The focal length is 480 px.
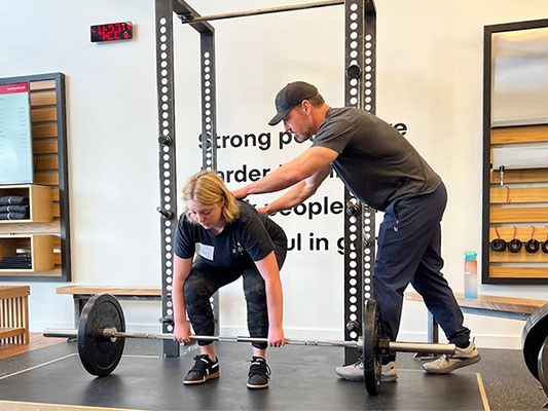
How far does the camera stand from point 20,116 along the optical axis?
13.3ft

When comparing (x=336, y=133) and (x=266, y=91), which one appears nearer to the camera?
(x=336, y=133)

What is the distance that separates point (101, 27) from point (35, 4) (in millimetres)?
720

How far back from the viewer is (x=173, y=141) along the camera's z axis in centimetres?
276

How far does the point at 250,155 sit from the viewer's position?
382cm

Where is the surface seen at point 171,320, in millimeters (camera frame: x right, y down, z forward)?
(-584, 651, 2740)

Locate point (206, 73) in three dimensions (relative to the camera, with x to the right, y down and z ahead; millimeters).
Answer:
(-473, -922, 3365)

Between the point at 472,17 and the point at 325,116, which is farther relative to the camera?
the point at 472,17

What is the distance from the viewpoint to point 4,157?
13.5ft

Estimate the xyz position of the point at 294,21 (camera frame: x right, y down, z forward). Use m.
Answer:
(0.16, -1.43, 3.73)

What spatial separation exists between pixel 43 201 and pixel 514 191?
3730 millimetres

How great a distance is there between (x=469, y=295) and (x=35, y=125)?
3.78m

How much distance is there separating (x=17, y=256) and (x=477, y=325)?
3773 mm

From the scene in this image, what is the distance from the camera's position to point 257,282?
223cm

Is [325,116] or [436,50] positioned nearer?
[325,116]

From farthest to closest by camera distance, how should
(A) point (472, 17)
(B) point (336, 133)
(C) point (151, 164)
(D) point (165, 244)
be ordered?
(C) point (151, 164) → (A) point (472, 17) → (D) point (165, 244) → (B) point (336, 133)

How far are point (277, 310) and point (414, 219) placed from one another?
0.72m

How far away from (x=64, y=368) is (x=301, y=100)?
1.84 m

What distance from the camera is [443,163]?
11.5 ft

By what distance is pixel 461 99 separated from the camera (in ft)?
11.3

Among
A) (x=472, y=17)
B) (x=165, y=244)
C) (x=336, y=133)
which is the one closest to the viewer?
(x=336, y=133)

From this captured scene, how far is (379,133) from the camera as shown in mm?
2112

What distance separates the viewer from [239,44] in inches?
151
